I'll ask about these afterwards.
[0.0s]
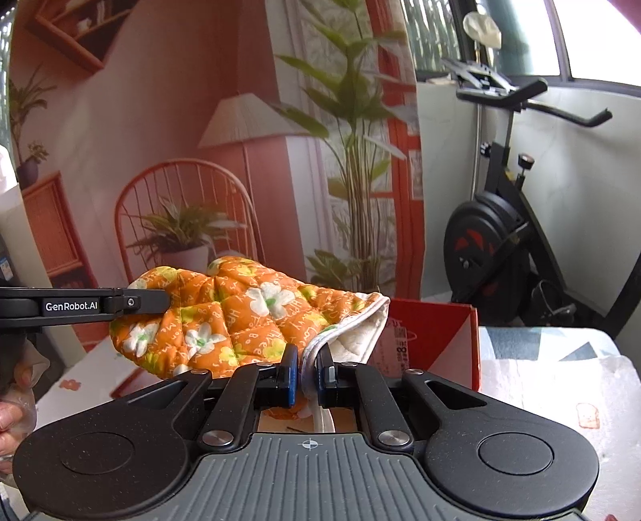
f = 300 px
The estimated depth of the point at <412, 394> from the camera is 7.8 cm.
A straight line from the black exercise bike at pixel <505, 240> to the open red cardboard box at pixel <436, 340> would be 69.6 cm long.
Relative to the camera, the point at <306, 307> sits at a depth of 19.7 cm.
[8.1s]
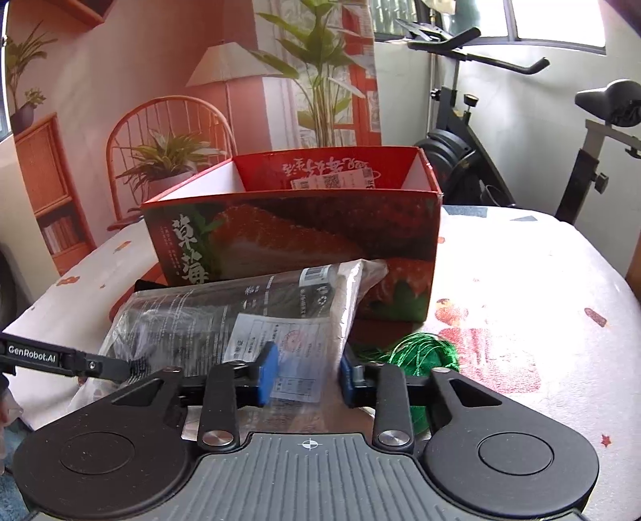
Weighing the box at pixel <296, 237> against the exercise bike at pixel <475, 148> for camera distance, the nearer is the box.
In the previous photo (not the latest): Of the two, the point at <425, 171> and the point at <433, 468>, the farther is the point at <425, 171>.
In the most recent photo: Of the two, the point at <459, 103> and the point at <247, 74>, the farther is the point at <459, 103>.
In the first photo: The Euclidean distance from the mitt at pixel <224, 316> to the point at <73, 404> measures 42.9 cm.
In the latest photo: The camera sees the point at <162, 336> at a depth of 19.2 cm.
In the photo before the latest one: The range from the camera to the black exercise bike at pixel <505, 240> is 78.2 cm.
